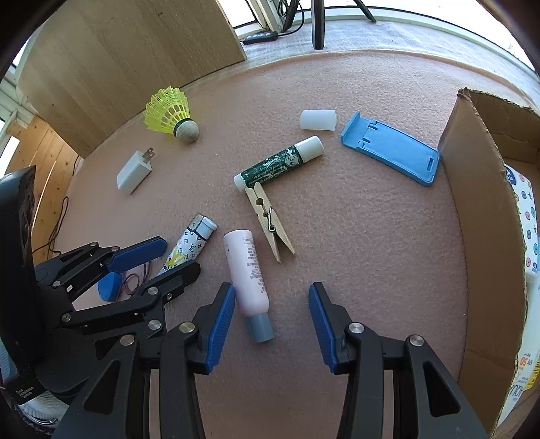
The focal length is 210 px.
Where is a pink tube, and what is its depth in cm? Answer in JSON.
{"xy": [248, 280], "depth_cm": 12.8}
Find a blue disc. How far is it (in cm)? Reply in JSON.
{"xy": [110, 285], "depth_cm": 17.7}
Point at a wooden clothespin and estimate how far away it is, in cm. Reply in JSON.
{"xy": [270, 226], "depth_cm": 13.4}
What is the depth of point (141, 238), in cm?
19.2
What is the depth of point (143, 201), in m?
0.208
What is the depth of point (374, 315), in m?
0.109
